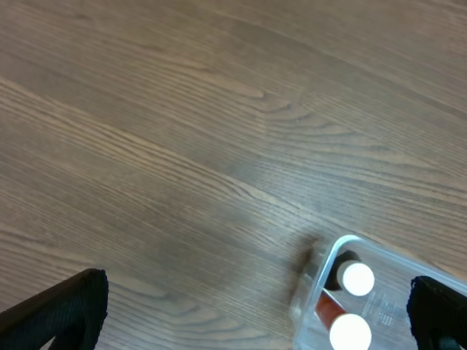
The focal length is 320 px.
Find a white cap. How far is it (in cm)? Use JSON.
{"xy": [349, 331], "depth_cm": 26.0}
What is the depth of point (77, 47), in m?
0.41
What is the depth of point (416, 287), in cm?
9.3
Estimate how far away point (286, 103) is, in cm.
42.3
